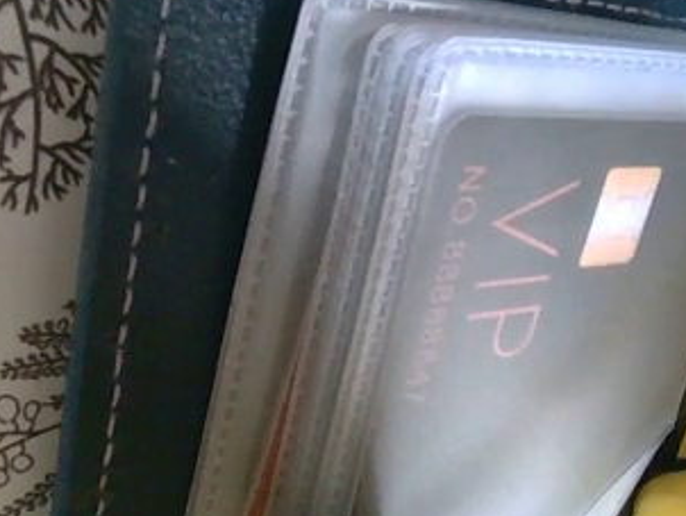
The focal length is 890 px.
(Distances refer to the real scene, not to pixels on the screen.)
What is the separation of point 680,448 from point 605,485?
0.050ft

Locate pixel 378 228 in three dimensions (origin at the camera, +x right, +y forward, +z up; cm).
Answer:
(0.3, 7.6, 0.3)

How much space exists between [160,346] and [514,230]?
3.5 centimetres

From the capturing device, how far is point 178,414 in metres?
0.081

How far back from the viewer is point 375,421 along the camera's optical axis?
85 mm

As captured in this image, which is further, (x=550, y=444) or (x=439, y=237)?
(x=550, y=444)

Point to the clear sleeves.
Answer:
[316,280]

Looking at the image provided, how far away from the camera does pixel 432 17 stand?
76mm

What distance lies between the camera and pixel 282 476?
0.086m

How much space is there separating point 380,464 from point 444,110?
3.6 cm

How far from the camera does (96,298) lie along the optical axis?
72 mm

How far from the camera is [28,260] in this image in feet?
0.238

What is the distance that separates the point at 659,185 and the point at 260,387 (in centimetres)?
4.8

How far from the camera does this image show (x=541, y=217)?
0.086m

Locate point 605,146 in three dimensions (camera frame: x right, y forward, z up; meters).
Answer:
(0.026, 0.087, 0.011)

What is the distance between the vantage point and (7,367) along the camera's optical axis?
7.5cm
